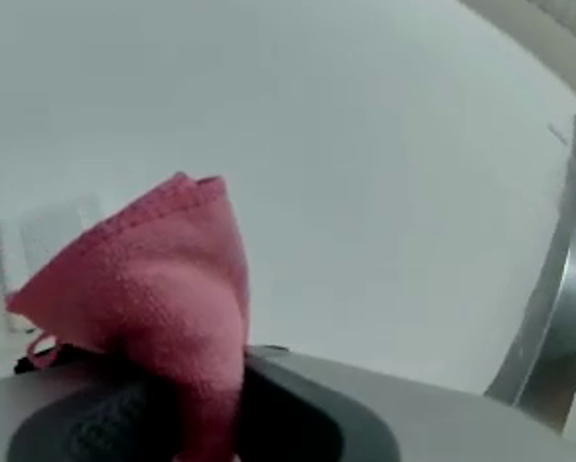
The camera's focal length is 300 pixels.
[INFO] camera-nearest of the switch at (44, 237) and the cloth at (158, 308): the cloth
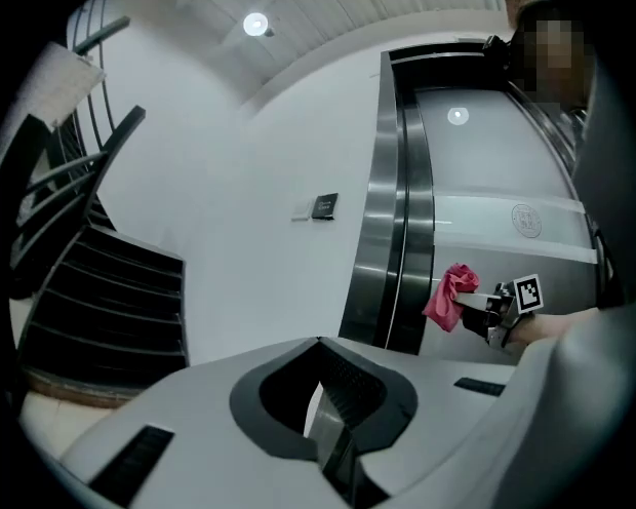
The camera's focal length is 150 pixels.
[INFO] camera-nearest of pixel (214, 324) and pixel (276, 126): pixel (214, 324)
